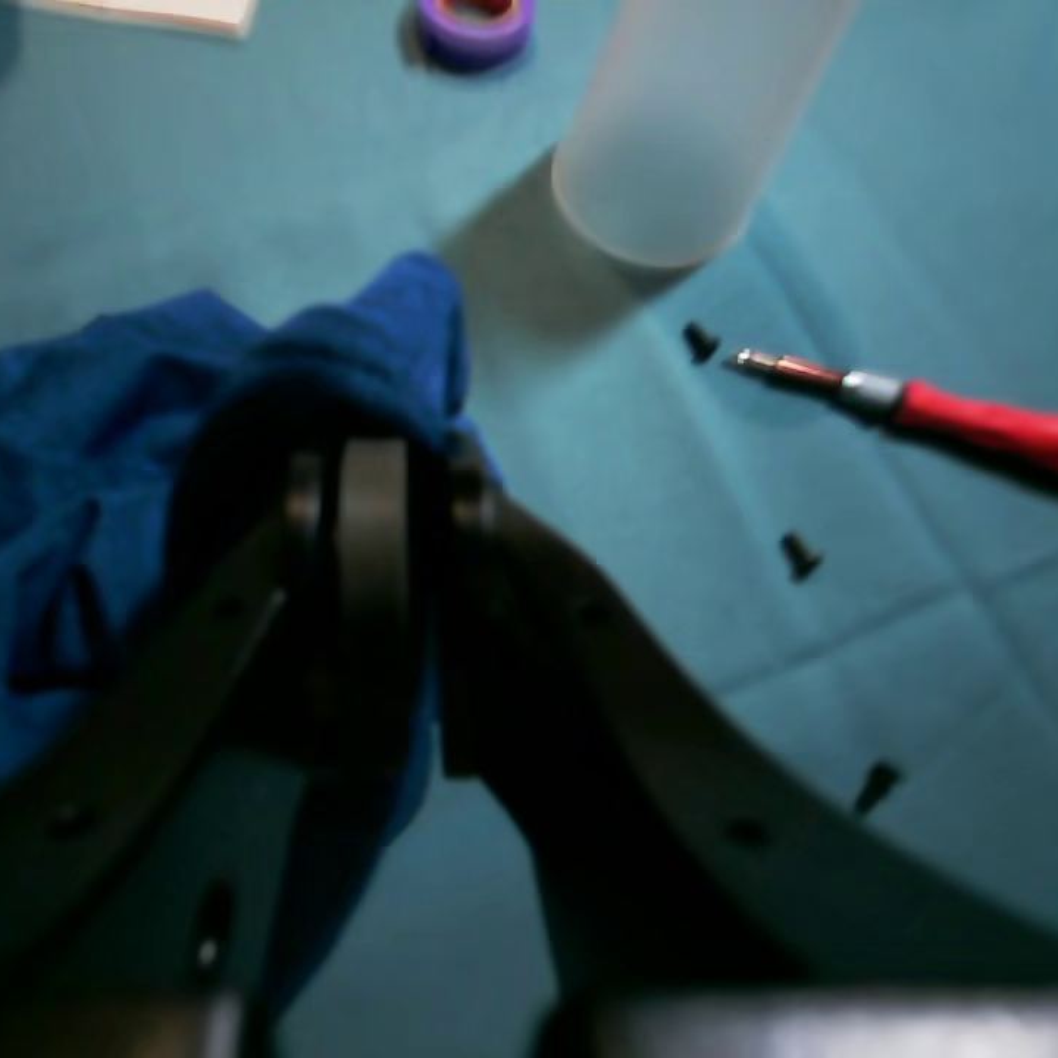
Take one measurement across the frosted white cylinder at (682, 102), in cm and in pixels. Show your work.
Physical size ≈ 6.9 cm
Edge pixels: (598, 59), (780, 152)
Size in the image = √((780 − 598)² + (152 − 59)²) = 204 px
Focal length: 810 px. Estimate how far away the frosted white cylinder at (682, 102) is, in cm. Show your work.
Depth = focal length × physical size / size in the image = 810 × 6.9 / 204 = 27.4 cm
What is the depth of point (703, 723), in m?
0.065
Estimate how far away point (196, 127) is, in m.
0.329
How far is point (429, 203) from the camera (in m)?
0.323
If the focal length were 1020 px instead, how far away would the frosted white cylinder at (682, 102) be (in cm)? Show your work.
Depth = focal length × physical size / size in the image = 1020 × 6.9 / 204 = 34.5 cm
